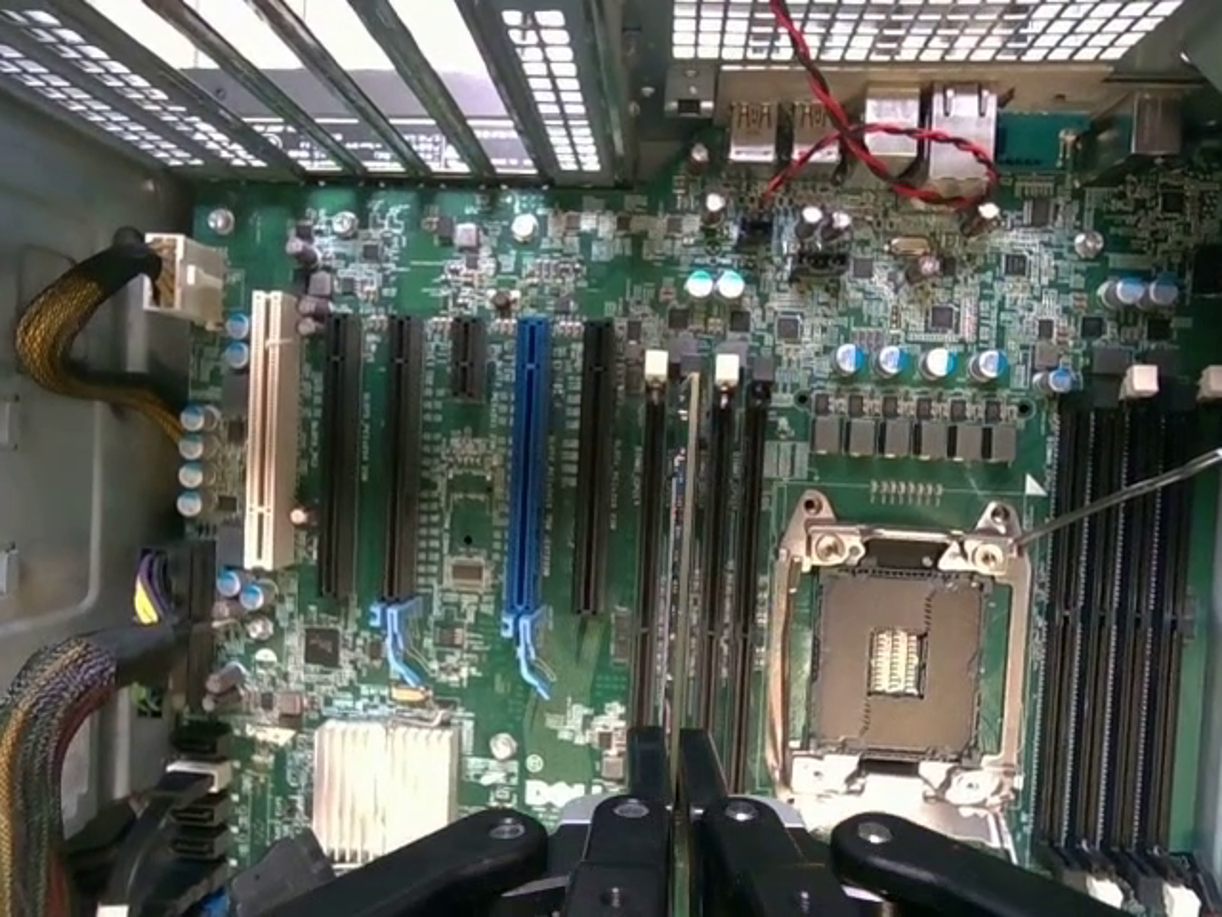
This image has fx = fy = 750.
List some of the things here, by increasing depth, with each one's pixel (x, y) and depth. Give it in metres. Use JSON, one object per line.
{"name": "braided power cable", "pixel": [48, 329], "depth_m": 0.177}
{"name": "green motherboard", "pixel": [526, 413], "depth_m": 0.228}
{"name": "silver heatsink", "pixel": [380, 786], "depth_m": 0.236}

